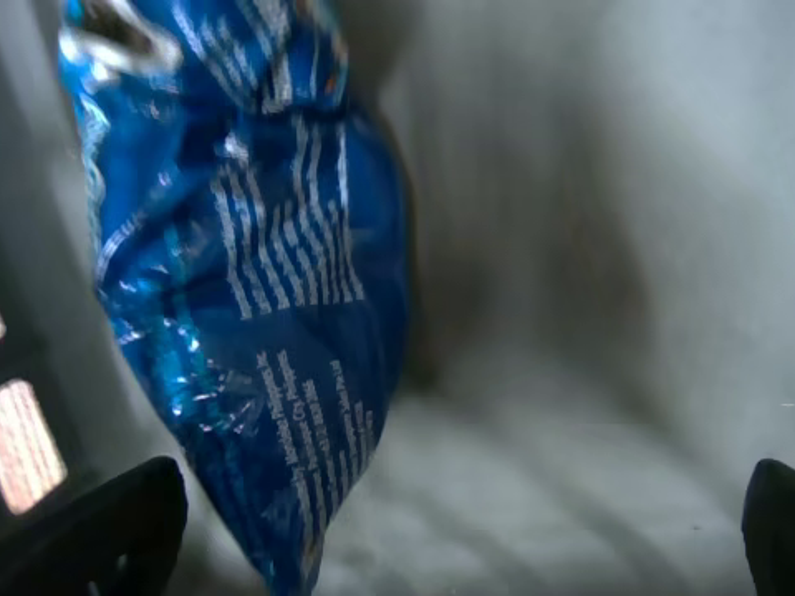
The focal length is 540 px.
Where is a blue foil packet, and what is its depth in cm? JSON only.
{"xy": [247, 201], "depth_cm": 8.8}
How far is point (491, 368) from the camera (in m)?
0.132
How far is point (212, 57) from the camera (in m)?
0.083
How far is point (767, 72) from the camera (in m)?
0.109
